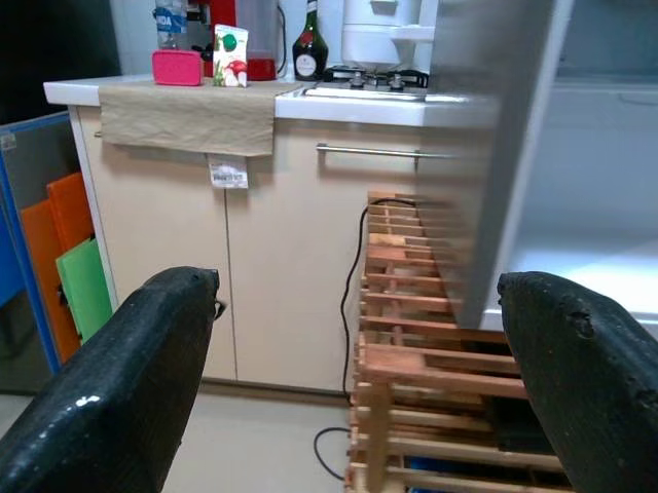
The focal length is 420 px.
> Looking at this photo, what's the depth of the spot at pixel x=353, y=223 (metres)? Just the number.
0.843
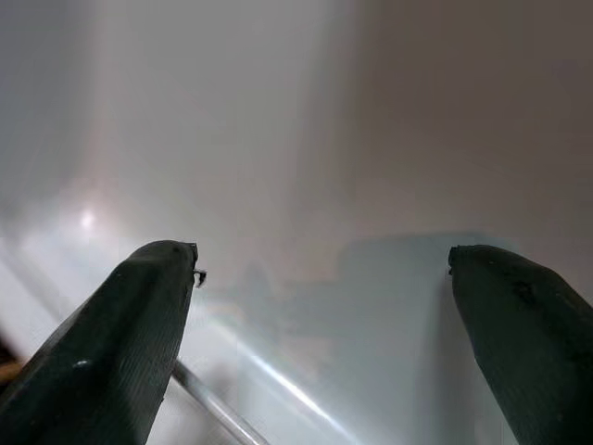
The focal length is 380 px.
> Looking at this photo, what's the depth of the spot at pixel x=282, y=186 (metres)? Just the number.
0.132
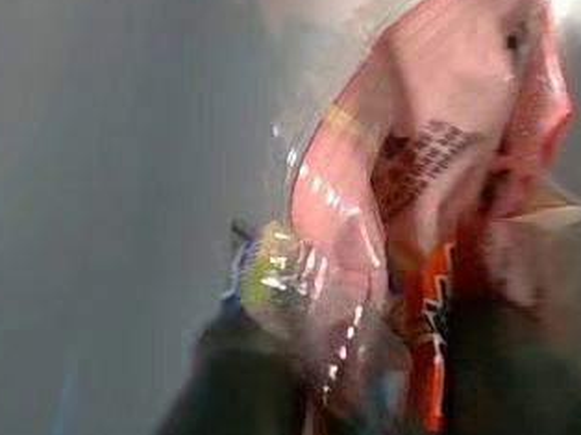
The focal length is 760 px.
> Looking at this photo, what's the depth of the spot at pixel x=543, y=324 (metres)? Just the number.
0.084
